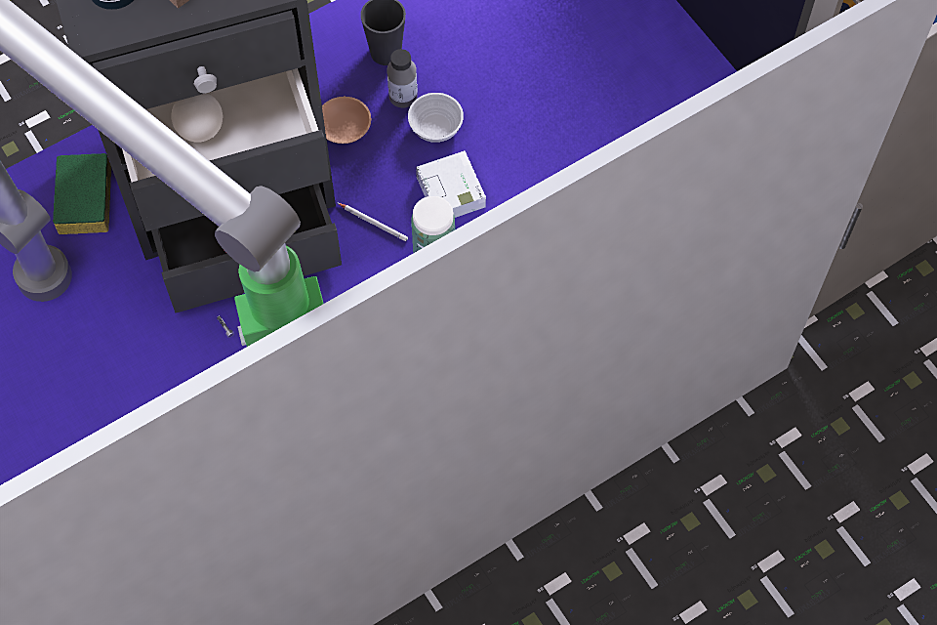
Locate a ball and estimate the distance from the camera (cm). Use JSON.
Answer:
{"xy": [197, 117], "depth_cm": 215.6}

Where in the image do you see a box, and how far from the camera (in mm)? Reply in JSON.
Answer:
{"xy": [453, 183], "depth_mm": 2451}

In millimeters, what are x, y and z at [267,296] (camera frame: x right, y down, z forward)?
(-210, -17, 1755)

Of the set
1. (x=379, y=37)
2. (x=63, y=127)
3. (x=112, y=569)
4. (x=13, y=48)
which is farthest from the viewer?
(x=63, y=127)

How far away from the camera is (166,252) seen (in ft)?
7.93

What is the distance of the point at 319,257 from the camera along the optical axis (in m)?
2.37

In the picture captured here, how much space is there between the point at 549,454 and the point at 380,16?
72.7 cm

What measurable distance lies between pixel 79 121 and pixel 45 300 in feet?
3.13

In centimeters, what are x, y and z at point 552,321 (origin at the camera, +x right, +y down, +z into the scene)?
(10.9, 1.2, 216.5)

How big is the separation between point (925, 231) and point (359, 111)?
115.9 centimetres

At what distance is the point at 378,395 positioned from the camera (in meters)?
2.02

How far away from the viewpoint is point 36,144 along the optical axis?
3.24 meters

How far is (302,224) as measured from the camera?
7.996ft

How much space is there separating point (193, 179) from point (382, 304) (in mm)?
262

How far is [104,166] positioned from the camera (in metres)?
2.46

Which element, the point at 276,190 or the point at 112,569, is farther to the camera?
the point at 276,190

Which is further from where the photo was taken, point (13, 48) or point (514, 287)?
point (514, 287)

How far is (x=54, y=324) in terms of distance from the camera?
2.38m

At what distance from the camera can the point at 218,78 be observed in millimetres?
2080
